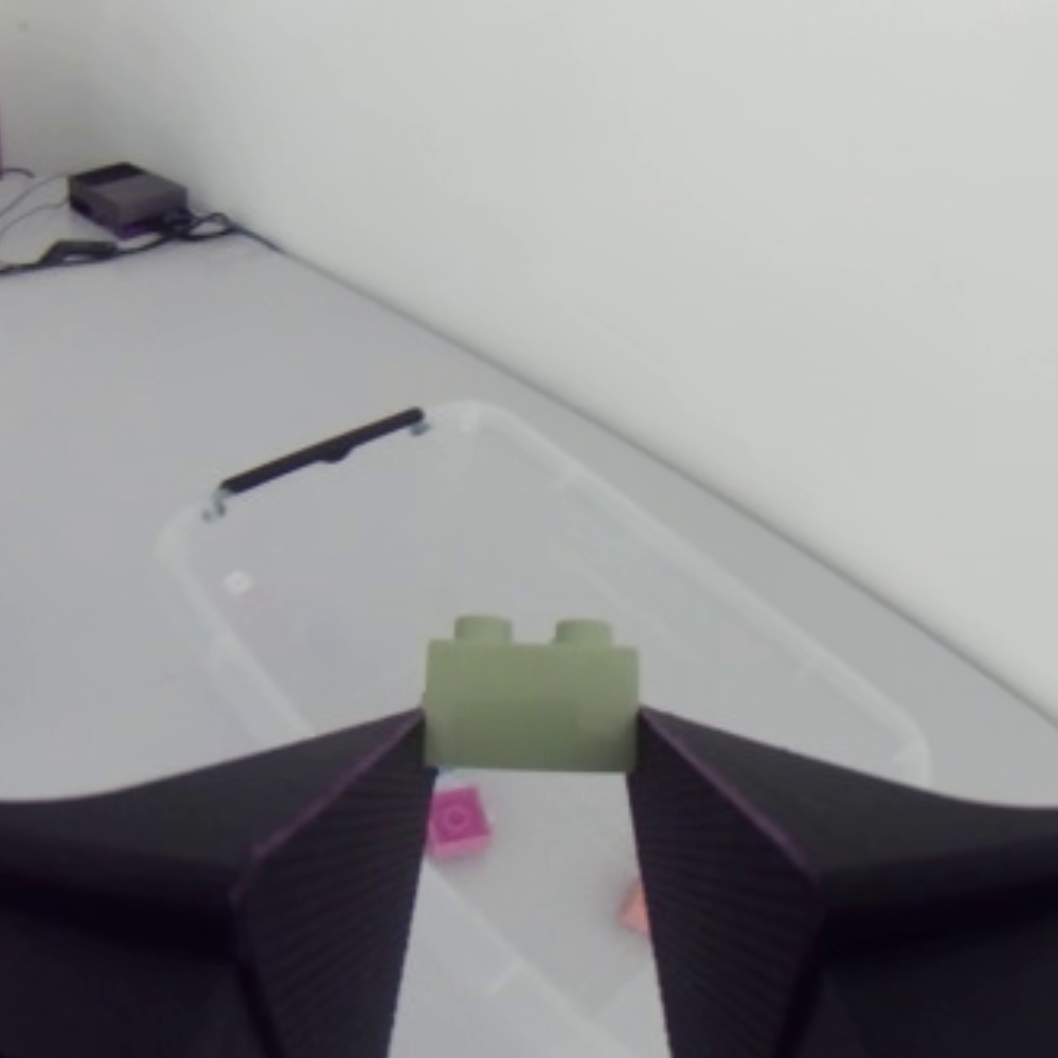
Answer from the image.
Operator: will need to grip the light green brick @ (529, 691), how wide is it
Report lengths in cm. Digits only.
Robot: 1.9
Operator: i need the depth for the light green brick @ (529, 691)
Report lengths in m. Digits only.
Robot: 0.102
